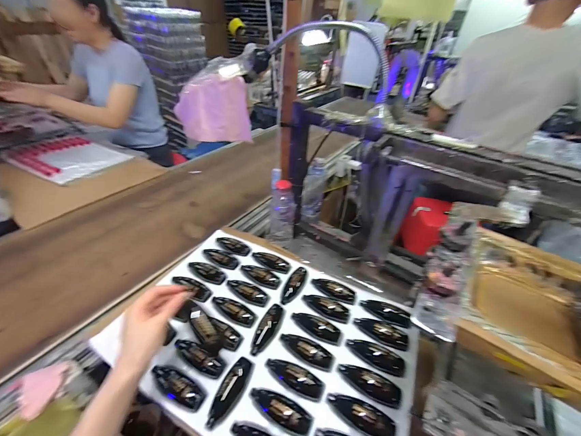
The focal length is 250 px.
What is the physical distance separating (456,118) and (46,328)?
1.54 metres

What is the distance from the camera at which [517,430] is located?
0.26 meters

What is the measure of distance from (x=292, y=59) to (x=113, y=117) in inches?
47.80

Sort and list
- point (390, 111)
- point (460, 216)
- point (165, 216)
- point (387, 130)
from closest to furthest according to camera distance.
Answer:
point (460, 216) < point (387, 130) < point (390, 111) < point (165, 216)

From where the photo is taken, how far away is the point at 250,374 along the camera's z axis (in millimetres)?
436

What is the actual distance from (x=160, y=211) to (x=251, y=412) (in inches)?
28.26

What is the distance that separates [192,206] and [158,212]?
0.376 feet

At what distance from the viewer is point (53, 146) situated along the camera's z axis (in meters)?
1.16

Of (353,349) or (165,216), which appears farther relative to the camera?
(165,216)

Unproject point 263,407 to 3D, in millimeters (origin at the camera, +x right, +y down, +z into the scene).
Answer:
(-44, 305, 403)

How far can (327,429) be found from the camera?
1.241 feet

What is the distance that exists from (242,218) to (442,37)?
6.600 feet

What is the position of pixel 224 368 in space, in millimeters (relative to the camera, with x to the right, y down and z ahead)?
(-116, 263, 439)

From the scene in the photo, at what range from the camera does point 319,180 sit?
663mm

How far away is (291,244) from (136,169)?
80.4 centimetres

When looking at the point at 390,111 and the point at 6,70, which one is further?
the point at 6,70

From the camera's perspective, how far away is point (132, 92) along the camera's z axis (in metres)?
1.26

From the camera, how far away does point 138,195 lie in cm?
96.6

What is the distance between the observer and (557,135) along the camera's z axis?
4.887 feet

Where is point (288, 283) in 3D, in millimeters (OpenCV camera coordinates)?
(-5, 148, 568)

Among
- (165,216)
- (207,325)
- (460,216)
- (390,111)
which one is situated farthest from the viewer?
(165,216)

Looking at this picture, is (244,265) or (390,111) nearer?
(390,111)

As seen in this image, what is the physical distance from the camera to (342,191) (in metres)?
1.62
